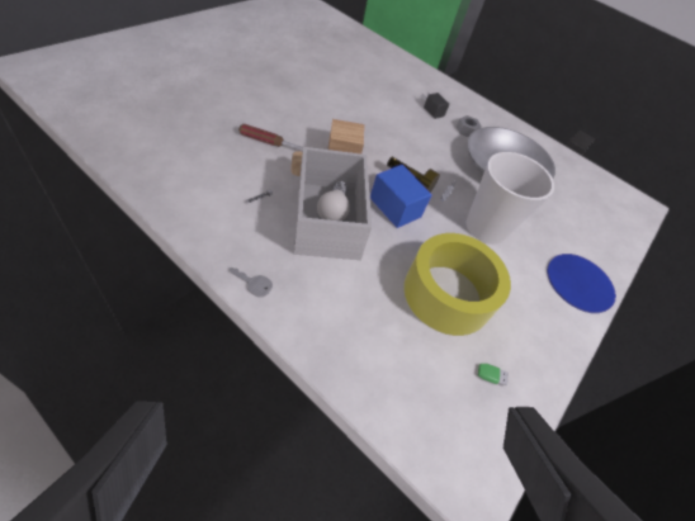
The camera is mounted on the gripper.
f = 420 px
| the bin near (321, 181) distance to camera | 53.0 centimetres |
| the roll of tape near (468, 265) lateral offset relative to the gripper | right: 14.5 centimetres |
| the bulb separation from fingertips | 35.7 centimetres |
